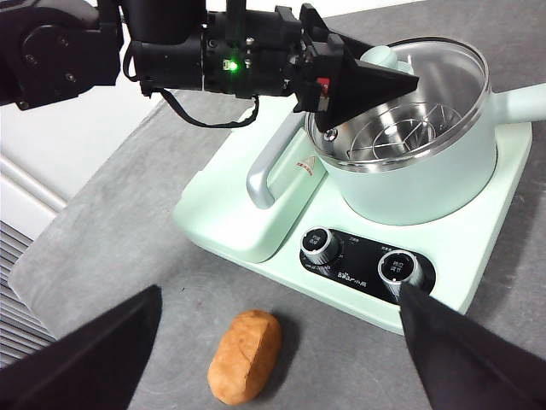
Of point (372, 171) and the potato @ (245, 357), which is a longer way from the camera?
Options: point (372, 171) | the potato @ (245, 357)
-> the potato @ (245, 357)
Of the steamer @ (418, 183) and point (54, 388), which is a longer way from the camera?
Options: the steamer @ (418, 183) | point (54, 388)
-> the steamer @ (418, 183)
Of point (382, 28) and the lid @ (427, 94), which is a longer way from the camera?
Options: point (382, 28) | the lid @ (427, 94)
-> point (382, 28)
Of point (92, 272) and point (438, 231), which is a longer way from the camera?
Options: point (92, 272) | point (438, 231)
-> point (92, 272)
How far back from the lens is point (532, 65)?
Options: 0.482 m | 0.729 m
-> 0.482 m
Estimate how far the steamer @ (418, 183) lies from the potato @ (245, 357) in the physical scene.
Options: 1.018 m | 0.224 m | 0.478 m
-> 0.224 m
Tell me the distance from the camera to point (174, 211).
Options: 0.351 m | 0.495 m
-> 0.495 m
